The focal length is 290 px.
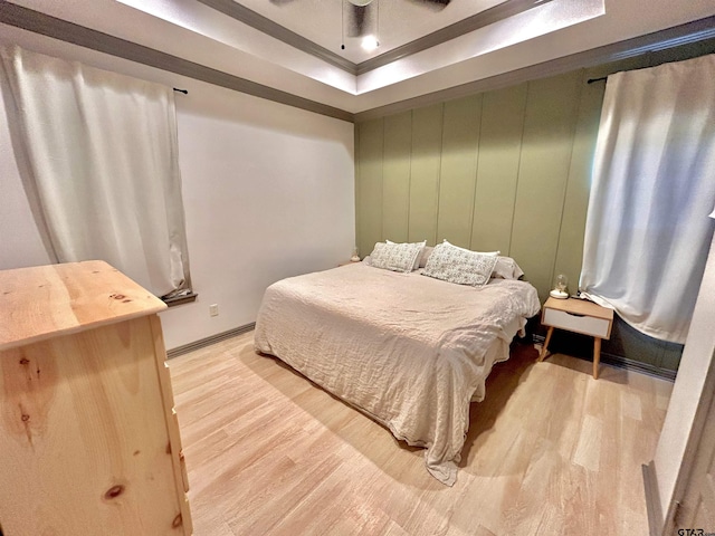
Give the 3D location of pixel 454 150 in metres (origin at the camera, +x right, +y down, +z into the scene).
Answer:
(1.00, -1.22, 2.99)

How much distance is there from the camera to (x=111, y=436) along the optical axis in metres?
0.72

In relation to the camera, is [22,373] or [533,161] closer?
[22,373]

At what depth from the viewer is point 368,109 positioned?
3541 mm

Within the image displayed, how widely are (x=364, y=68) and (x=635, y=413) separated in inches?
140

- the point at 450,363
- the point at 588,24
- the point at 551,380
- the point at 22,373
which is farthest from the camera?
the point at 551,380

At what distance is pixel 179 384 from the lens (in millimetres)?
2164

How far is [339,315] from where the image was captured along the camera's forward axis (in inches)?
76.0

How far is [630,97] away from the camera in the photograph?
2029 mm

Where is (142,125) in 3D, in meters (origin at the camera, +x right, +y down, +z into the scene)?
(-1.57, -1.04, 2.12)

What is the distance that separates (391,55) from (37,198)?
9.47ft

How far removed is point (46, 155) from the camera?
1.78m

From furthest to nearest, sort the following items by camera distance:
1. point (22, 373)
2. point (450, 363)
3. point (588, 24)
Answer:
1. point (588, 24)
2. point (450, 363)
3. point (22, 373)

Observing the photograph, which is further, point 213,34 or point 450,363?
point 213,34

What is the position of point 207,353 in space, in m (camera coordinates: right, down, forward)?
(-1.36, 0.77, 2.62)

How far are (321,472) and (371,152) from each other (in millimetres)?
3372

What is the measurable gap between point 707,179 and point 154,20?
3.60m

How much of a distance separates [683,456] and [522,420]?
83cm

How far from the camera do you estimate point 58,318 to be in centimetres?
68

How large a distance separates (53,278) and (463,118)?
3216 millimetres

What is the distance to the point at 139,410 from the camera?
2.49 ft

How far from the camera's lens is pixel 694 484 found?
39.2 inches
